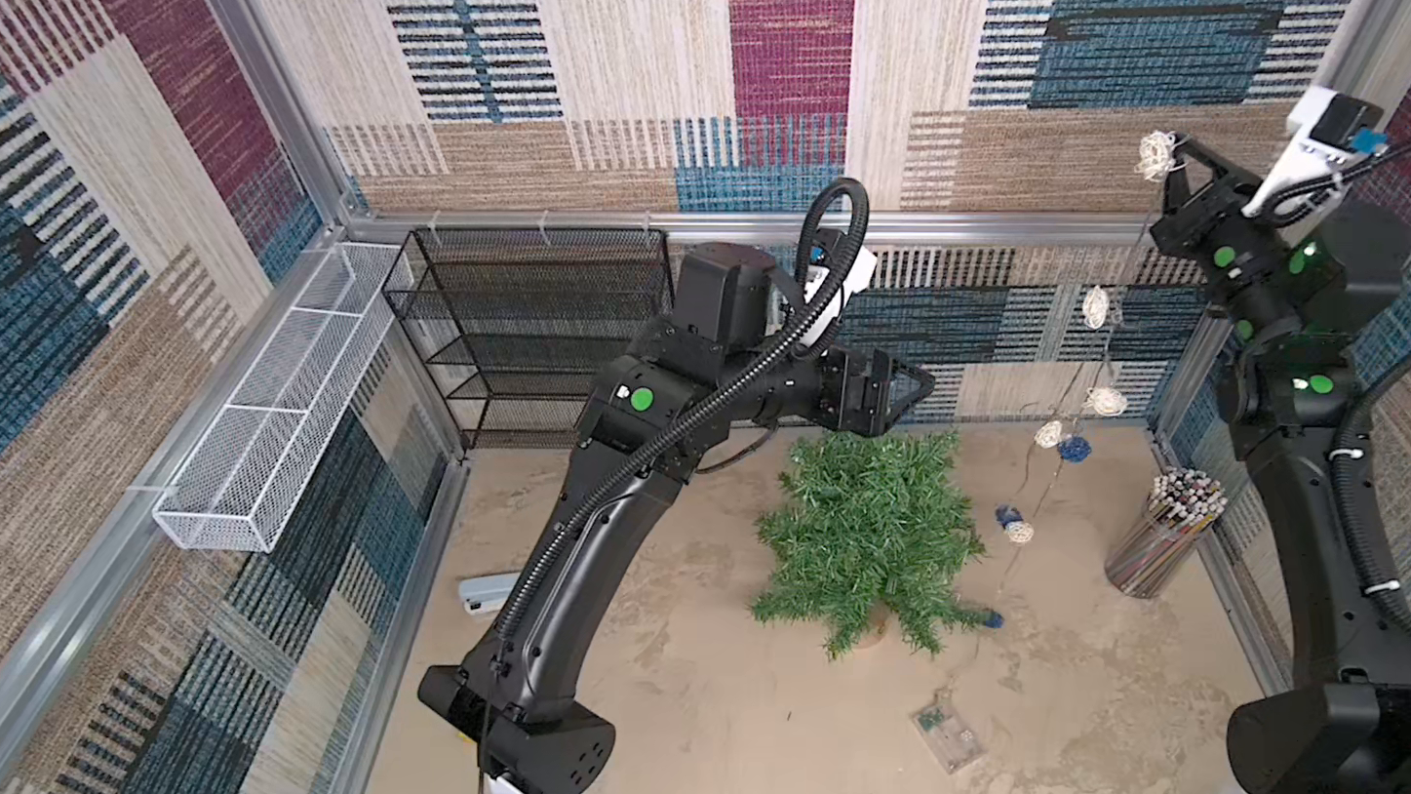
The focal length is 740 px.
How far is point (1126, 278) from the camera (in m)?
1.066
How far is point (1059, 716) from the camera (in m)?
0.921
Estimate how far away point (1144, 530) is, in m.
0.951
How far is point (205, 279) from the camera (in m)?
0.743
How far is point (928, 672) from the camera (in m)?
0.952
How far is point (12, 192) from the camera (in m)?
0.550
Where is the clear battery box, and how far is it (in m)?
(940, 722), 0.907 m
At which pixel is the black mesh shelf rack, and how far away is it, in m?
(508, 325), 1.103 m
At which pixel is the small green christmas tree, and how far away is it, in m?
(853, 546), 0.715 m
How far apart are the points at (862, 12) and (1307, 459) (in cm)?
62.9
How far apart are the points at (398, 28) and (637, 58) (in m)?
0.253
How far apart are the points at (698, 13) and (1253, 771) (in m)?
0.861
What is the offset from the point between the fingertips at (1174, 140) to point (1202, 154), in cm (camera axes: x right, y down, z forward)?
0.9, 2.4, -2.7
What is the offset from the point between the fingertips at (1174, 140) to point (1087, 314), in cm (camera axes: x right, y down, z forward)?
-5.3, 13.5, 5.1
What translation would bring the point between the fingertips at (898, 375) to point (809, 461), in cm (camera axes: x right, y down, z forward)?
-7.4, 7.0, 12.5
